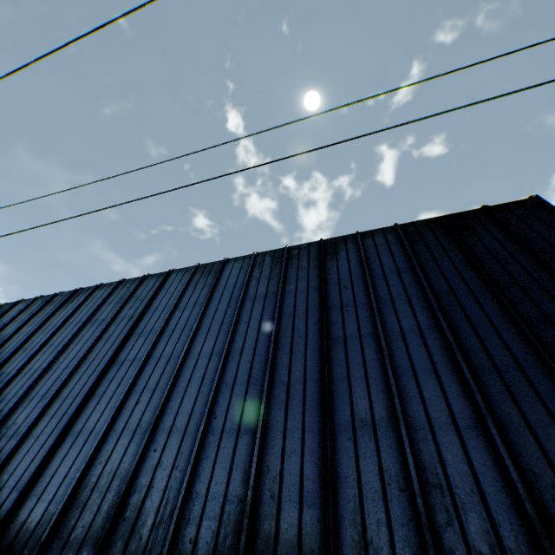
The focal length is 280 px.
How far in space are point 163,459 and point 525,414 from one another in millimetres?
7267

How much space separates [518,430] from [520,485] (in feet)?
2.98

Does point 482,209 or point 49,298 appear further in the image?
point 49,298

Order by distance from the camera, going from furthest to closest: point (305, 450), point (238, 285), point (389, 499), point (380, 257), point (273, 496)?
point (238, 285), point (380, 257), point (305, 450), point (273, 496), point (389, 499)

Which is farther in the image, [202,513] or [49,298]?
[49,298]

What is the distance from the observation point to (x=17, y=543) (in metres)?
5.77

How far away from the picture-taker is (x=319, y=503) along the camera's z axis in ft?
15.7

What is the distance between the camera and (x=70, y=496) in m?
6.15

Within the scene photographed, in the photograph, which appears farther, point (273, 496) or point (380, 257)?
point (380, 257)

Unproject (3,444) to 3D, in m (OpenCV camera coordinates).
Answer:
(-7.89, 4.80, 7.98)

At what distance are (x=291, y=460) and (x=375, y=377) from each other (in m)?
2.48

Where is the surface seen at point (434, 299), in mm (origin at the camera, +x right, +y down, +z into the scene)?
(4164, 588, 7383)

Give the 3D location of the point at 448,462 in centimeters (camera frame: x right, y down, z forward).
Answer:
(290, 314, 470)

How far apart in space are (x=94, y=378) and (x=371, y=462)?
857cm

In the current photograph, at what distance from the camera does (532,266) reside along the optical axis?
725 cm

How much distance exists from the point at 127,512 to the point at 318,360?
5.05m

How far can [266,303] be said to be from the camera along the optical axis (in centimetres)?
928

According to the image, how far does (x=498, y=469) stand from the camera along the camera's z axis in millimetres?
4449

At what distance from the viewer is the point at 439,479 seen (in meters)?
4.57

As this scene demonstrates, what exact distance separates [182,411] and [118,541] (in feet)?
8.11

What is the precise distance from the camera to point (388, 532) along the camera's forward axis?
427 centimetres

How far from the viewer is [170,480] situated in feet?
19.1

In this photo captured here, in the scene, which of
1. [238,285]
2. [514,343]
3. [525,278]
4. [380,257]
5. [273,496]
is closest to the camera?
[273,496]
